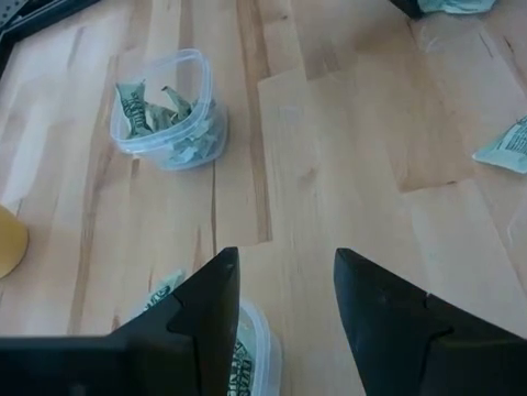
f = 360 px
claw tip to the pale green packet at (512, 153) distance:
0.17 metres.
